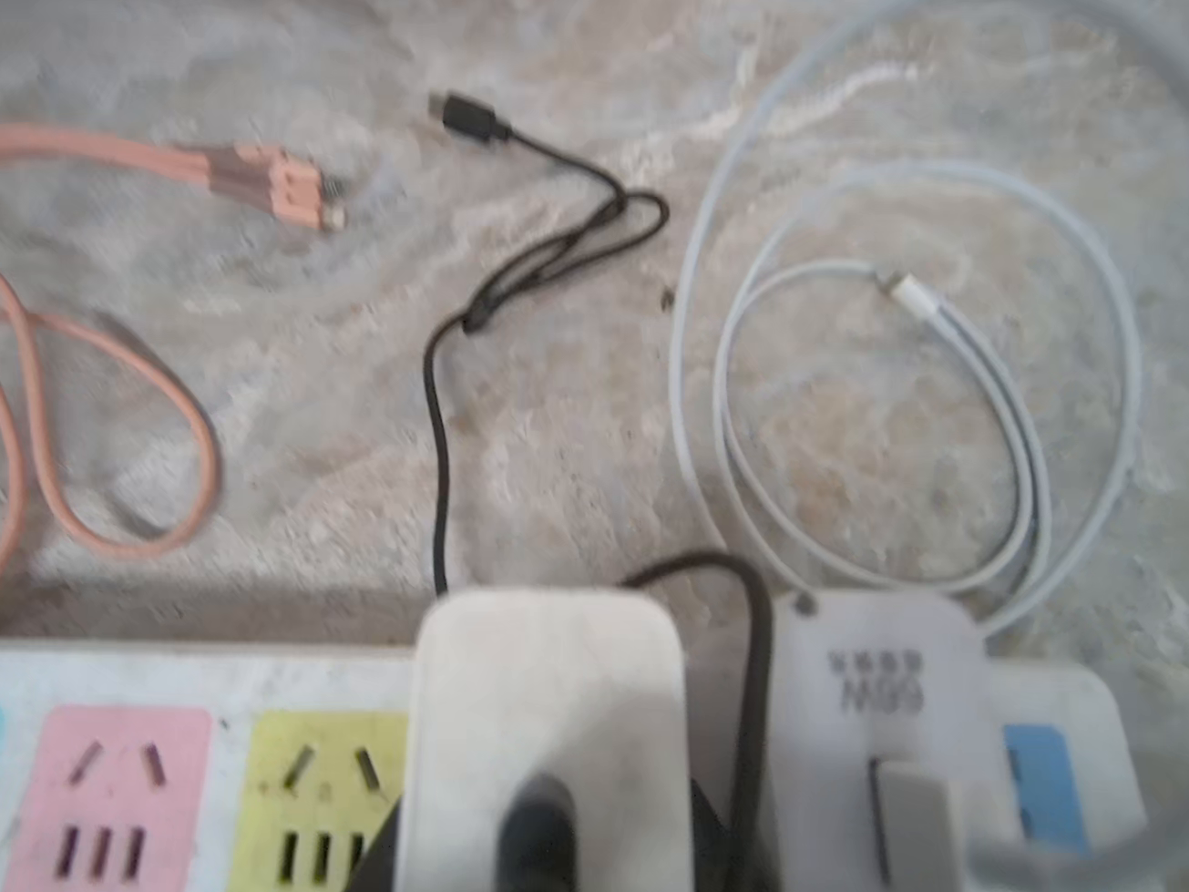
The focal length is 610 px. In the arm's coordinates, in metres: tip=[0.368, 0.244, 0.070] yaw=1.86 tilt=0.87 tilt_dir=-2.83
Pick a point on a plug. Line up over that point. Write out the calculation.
Plug: at (465, 117)
Going straight down, the gripper lands at: (543, 816)
Gap right in the picture ≈ -0.027 m
Gap up in the picture ≈ 0.189 m
Picture right, in the arm's axes = (cos(yaw), sin(yaw)) = (cos(1.86), sin(1.86)) = (-0.285, 0.958)
Picture up, in the arm's axes = (-sin(yaw), cos(yaw)) = (-0.958, -0.285)
Move = gap right · picture right + gap up · picture up = -0.027 · (-0.285, 0.958) + 0.189 · (-0.958, -0.285) = (-0.173, -0.080) m
New position = tip + move = (0.368, 0.244) + (-0.173, -0.080) = (0.195, 0.164) m
Length of the move = √((-0.173)² + (-0.080)²) = 0.191 m
Lined up already (within 0.02 m)? 0.191 ≥ 0.02, so no
